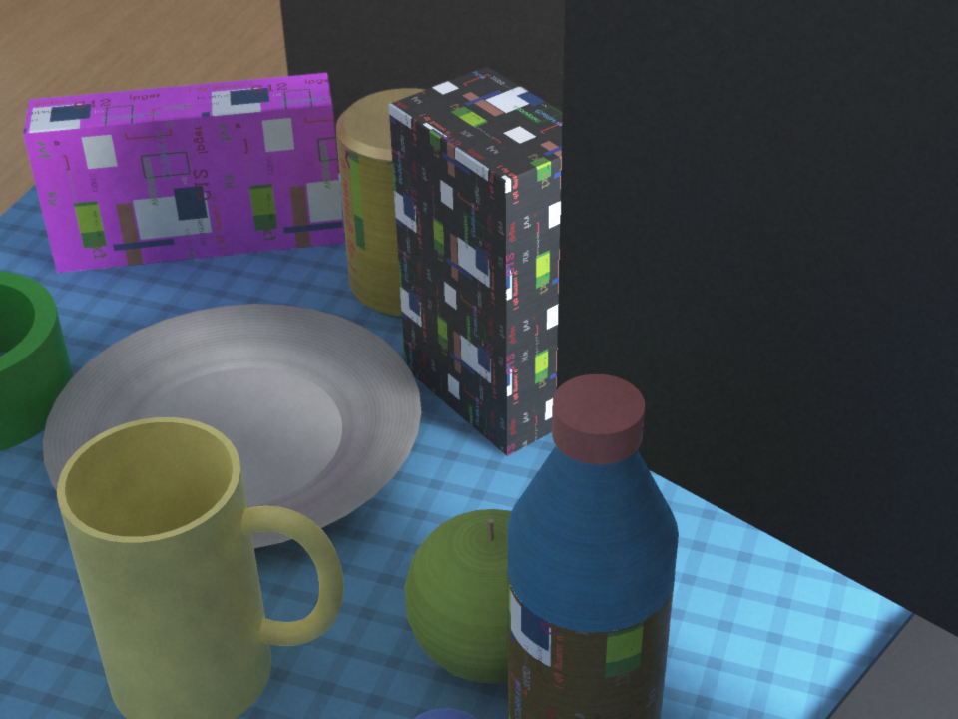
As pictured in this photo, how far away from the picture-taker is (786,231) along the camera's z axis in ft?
1.63

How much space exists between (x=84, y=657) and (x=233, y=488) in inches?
5.57

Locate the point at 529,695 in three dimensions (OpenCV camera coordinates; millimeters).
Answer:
(19, 123, 536)

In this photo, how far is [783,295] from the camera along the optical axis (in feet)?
1.68

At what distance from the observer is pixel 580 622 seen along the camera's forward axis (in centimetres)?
49.7

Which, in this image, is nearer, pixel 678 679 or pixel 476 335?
pixel 678 679

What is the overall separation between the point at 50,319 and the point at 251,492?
5.71 inches

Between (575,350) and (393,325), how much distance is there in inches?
9.30

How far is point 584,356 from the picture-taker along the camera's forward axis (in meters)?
0.60

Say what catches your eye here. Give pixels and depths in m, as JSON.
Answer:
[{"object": "mug", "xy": [187, 578], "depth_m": 0.553}, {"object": "bottle", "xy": [591, 566], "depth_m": 0.484}]

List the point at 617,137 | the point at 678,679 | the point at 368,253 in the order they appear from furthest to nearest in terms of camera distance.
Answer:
the point at 368,253 > the point at 678,679 > the point at 617,137

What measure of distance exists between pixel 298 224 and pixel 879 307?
459 millimetres

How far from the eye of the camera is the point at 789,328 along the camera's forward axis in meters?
0.52

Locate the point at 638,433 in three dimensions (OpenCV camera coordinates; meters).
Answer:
(0.051, 0.024, 0.470)

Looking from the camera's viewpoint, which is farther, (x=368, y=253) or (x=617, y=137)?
(x=368, y=253)

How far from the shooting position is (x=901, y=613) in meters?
0.65

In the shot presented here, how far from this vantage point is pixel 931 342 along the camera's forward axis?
0.48 m

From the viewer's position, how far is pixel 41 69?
2352 mm
